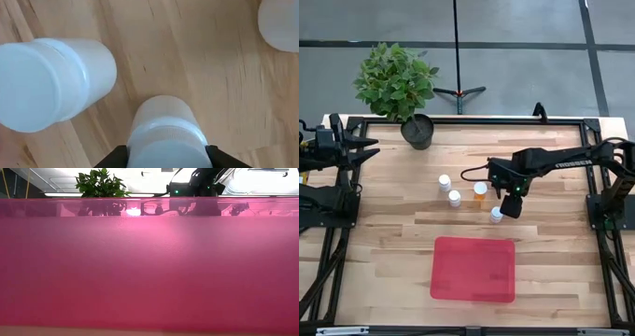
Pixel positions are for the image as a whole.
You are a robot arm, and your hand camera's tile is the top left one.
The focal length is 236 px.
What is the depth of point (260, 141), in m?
0.153
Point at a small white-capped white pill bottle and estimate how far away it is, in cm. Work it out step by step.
Position in the image: (169, 158)
Endpoints: (128, 157), (208, 157)
Size in pixels = 208 - 128 = 80 px
Actual size ≈ 3.0 cm
Depth = focal length * actual size / size in pixels = 236 * 3.0 / 80 = 8.8 cm
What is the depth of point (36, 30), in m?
0.154
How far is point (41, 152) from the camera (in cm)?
18.2
